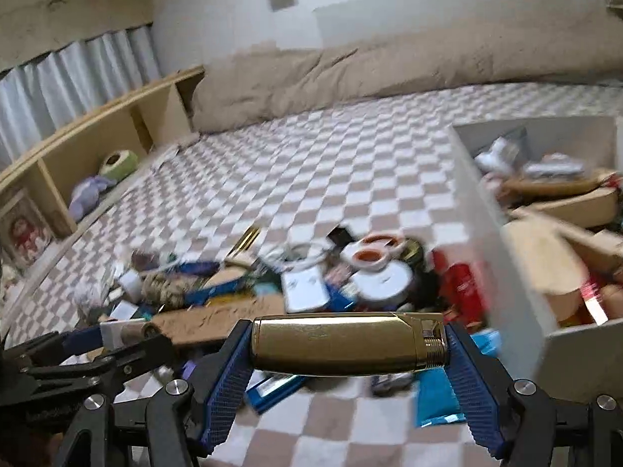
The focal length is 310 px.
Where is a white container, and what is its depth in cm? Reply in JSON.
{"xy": [568, 376], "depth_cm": 11.7}
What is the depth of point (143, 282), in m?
0.351
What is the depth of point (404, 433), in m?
0.184
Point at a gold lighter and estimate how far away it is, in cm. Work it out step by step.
Position in the image: (360, 342)
Edges: (348, 313), (350, 375)
Size in the image = √((350 − 348)² + (375 − 313)²) = 62 px
Physical size ≈ 2.2 cm
Distance from the camera = focal length × physical size ÷ size in the image = 310 × 2.2 ÷ 62 = 11.0 cm
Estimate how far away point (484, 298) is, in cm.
25.2
